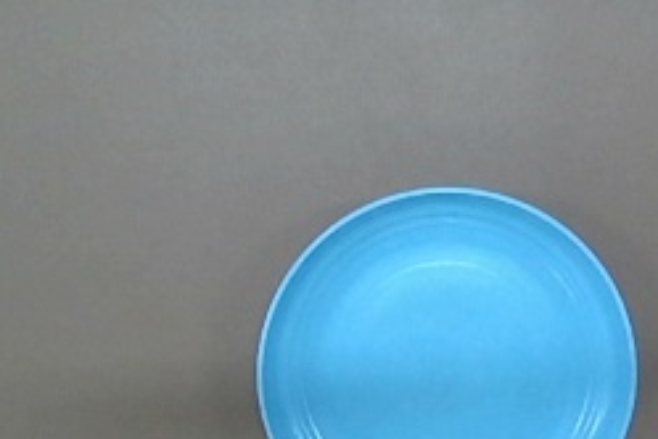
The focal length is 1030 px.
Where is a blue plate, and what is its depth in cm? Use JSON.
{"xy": [447, 360], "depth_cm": 55.3}
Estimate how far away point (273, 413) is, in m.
0.54
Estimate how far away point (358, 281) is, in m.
0.54
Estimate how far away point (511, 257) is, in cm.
54.3
